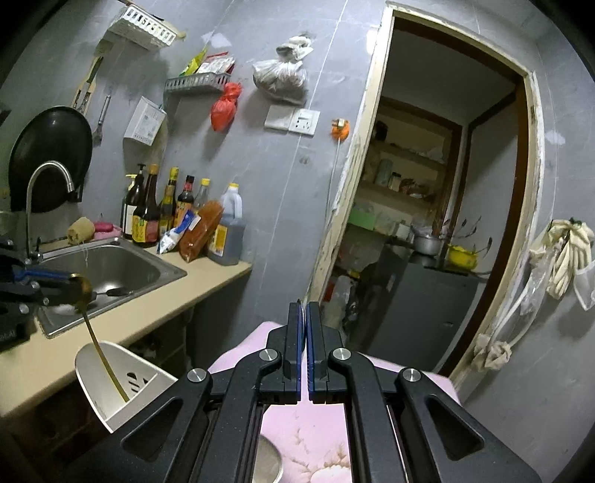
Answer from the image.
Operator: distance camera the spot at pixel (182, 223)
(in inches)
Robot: about 26.4 inches
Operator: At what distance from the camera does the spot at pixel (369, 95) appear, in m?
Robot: about 0.585 meters
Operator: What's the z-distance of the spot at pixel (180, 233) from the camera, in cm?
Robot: about 64.0 centimeters
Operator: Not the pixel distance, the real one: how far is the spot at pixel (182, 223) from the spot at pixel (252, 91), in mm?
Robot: about 520 millimeters
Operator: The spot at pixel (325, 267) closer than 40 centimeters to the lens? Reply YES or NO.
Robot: NO
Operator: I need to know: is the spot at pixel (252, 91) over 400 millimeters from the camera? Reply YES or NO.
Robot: YES
